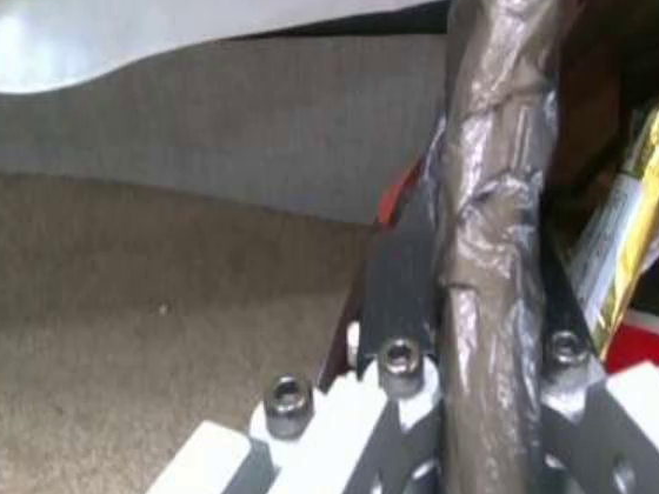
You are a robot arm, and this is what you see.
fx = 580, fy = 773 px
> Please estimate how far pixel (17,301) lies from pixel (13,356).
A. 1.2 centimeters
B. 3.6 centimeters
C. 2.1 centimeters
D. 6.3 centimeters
B
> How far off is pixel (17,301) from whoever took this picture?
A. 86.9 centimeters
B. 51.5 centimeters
B
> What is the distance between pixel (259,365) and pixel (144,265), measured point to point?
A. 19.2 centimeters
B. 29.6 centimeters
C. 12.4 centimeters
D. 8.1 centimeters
C
